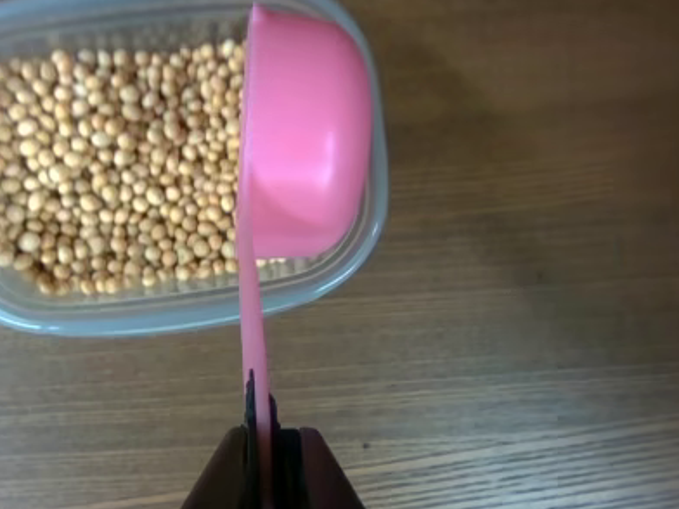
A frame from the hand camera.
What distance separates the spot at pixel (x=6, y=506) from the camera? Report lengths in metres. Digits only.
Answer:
0.257
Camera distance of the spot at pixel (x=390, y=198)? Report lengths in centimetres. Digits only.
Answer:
27.9
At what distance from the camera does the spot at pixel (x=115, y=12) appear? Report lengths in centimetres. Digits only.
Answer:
18.3
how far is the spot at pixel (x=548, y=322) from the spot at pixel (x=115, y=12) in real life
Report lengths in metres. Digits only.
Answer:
0.248
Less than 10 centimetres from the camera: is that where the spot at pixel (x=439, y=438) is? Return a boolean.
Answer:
false
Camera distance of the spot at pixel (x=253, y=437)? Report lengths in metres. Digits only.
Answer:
0.084
